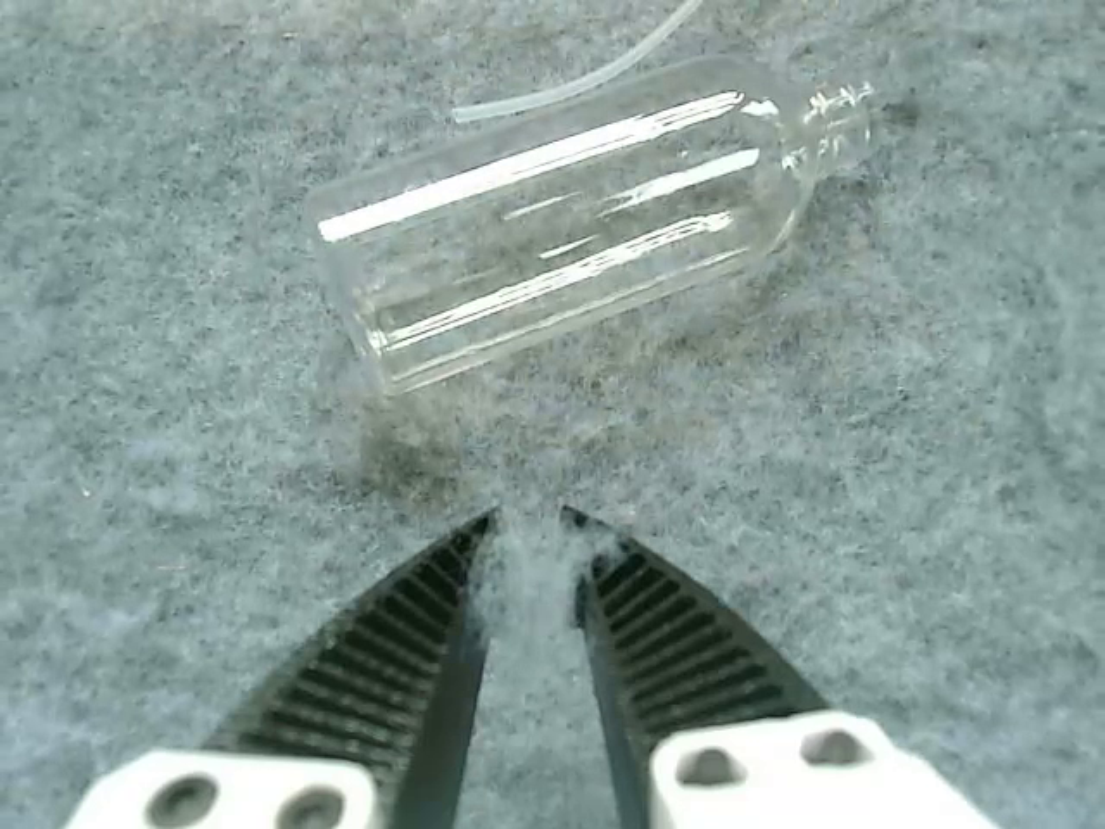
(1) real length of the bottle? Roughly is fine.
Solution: About 13 centimetres.
